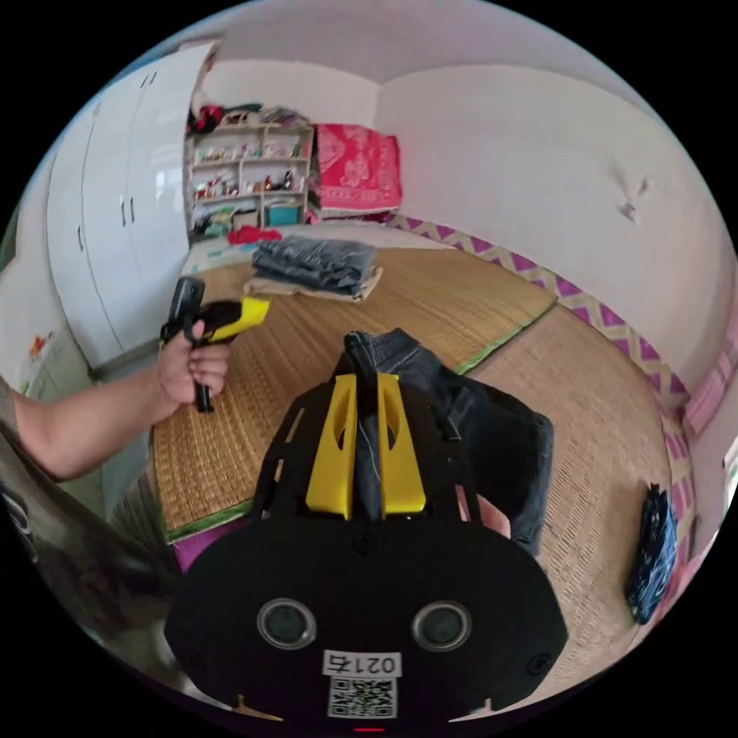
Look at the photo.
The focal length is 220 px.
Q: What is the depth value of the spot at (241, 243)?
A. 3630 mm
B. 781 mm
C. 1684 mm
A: C. 1684 mm
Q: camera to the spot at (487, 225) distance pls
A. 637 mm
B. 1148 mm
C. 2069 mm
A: C. 2069 mm
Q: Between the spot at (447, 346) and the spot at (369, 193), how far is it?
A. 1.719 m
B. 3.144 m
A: B. 3.144 m
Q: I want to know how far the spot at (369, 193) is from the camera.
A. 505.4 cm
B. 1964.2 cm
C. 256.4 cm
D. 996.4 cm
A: C. 256.4 cm
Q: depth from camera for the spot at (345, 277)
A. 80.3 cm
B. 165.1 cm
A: A. 80.3 cm
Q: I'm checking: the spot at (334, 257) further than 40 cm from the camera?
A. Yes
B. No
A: A. Yes
